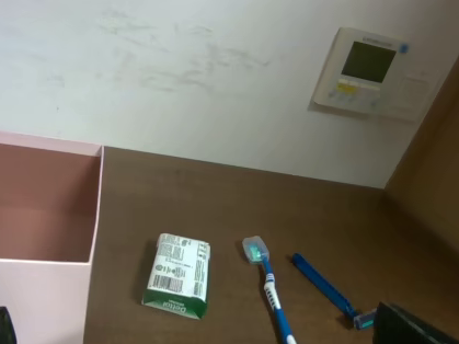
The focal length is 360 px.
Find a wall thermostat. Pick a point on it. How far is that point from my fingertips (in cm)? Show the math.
Where the fingertips would meet: pixel (183, 326), depth ~ 9.5 cm
Wall thermostat: pixel (368, 86), depth ~ 60.6 cm
Forward = object depth - fingertip depth = 60.6 - 9.5 = 51.1 cm
Right of the fingertips ~ 31.7 cm
Down from the fingertips ~ -22.3 cm
Straight-line distance = sqrt(forward**2 + right**2 + down**2) = sqrt(51.1**2 + 31.7**2 + (-22.3)**2) = 64.1 cm
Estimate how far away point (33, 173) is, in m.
0.384
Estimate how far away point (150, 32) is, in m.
0.532
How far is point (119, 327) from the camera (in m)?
0.298
